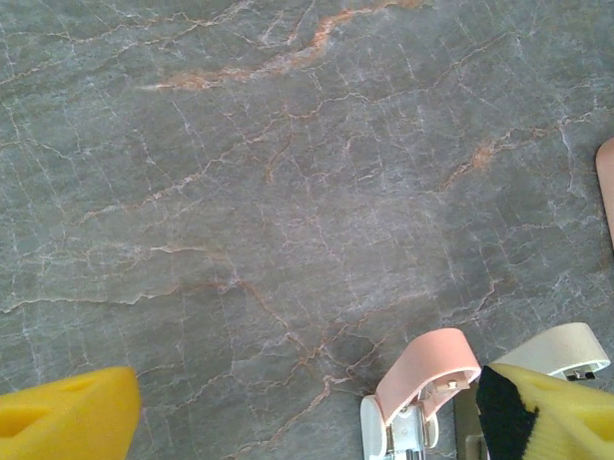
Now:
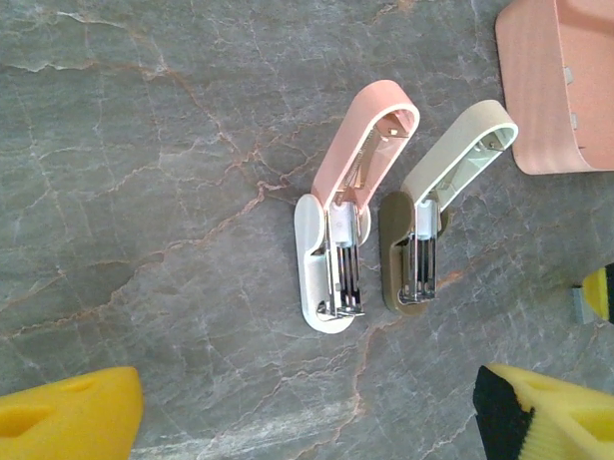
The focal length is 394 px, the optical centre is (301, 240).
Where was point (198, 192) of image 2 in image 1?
[266, 394]
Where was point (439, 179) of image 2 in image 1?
hidden
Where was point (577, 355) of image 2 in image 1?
out of view
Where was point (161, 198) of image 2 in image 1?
[232, 403]
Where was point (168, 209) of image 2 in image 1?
[239, 413]
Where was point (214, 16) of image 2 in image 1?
[282, 220]
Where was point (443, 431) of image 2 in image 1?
out of view
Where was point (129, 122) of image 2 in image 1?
[206, 336]
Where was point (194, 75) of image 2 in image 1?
[263, 281]
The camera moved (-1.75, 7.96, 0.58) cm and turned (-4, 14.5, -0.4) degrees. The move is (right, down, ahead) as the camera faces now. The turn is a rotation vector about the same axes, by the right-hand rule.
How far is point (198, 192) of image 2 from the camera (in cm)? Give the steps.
Match in image 1: (266, 394)
Lens distortion: small
Without the rotation = (266, 394) rotated by (4, -14.5, 0.4) degrees = (162, 370)
Parallax in y = 370 - 192 = 178 px
Pixels from centre = 370 - 240 = 130 px
Depth = (focal length * move down - pixels from centre * move ahead) / parallax = (394 * 7.96 - 130 * 0.58) / 178 = (3136.24 - 75.4) / 178 = 3060.84 / 178 = 17.2 cm
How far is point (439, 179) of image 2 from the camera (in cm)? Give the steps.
Match in image 1: hidden, so can't triangulate
Depth ≈ 17.9 cm
